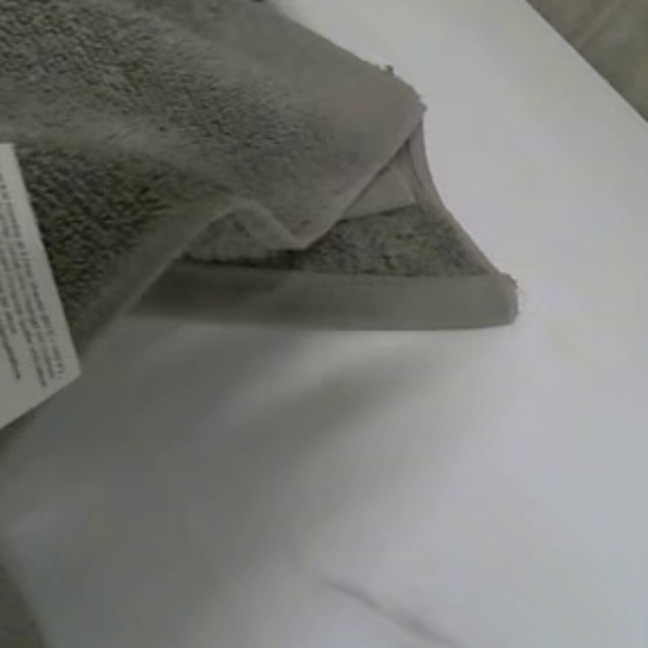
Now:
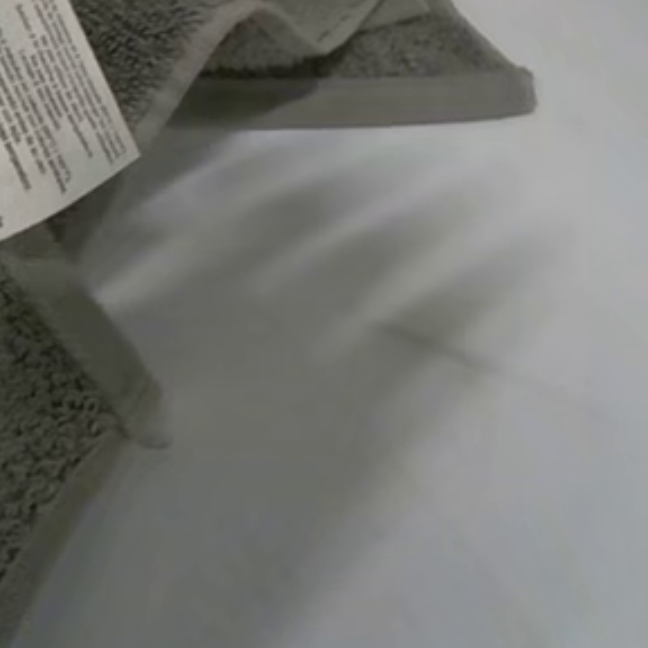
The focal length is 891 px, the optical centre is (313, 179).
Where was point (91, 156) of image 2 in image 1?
[18, 378]
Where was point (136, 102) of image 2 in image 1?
[84, 298]
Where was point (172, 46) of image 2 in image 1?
[135, 240]
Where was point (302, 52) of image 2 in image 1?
[278, 246]
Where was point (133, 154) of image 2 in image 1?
[73, 373]
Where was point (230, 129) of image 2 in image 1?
[187, 322]
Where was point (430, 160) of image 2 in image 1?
[402, 374]
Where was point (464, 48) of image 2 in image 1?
[447, 247]
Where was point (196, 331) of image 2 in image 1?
[114, 583]
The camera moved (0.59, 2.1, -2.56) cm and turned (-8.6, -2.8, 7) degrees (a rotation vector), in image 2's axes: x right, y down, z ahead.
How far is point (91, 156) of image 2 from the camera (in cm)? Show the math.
Match in image 1: (18, 378)
Lens distortion: small
With the camera's turn undone = (18, 378) rotated by (8.6, 2.8, -7) degrees = (89, 270)
Shift in y = 270 - 156 = 114 px
Pixels from centre = 270 - 179 = 91 px
Depth = (focal length * move down - pixels from centre * move ahead) / shift = (891 * 2.1 - 91 * (-2.56)) / 114 = (1871.1 - (-232.96)) / 114 = 2104.06 / 114 = 18.5 cm
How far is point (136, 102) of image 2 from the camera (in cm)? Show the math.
Match in image 1: (84, 298)
Lens distortion: small
With the camera's turn undone = (84, 298) rotated by (8.6, 2.8, -7) degrees = (140, 187)
Shift in y = 187 - 102 = 85 px
Pixels from centre = 187 - 179 = 8 px
Depth = (focal length * move down - pixels from centre * move ahead) / shift = (891 * 2.1 - 8 * (-2.56)) / 85 = (1871.1 - (-20.48)) / 85 = 1891.58 / 85 = 22.3 cm
